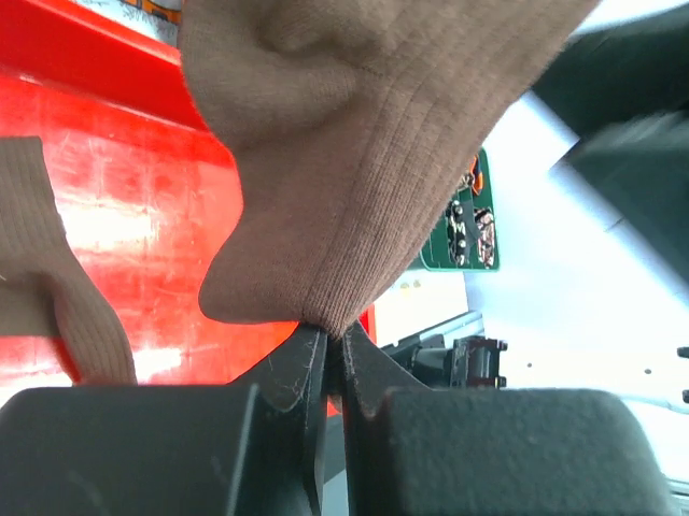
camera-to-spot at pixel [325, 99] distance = 0.118 metres.
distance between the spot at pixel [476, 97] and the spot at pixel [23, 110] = 0.317 metres.
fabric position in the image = [366, 161]
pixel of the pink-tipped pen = No pink-tipped pen in view.
